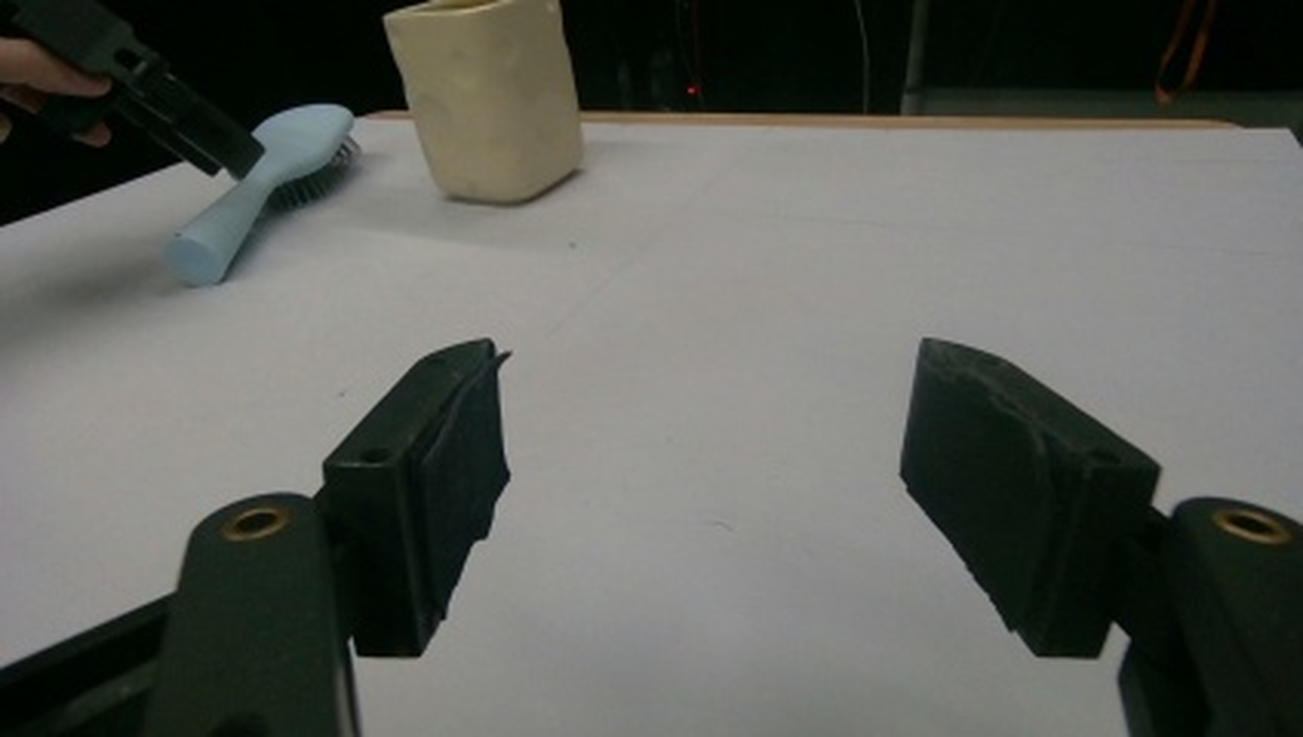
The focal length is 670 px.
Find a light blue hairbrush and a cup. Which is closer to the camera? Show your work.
Light blue hairbrush: pixel (305, 139), depth ≈ 45.5 cm
Cup: pixel (480, 53), depth ≈ 34.8 cm
Comparison: 34.8 < 45.5
Closer: cup
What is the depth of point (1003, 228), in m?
0.304
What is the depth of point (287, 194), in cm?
47.5
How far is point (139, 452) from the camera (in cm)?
24.3
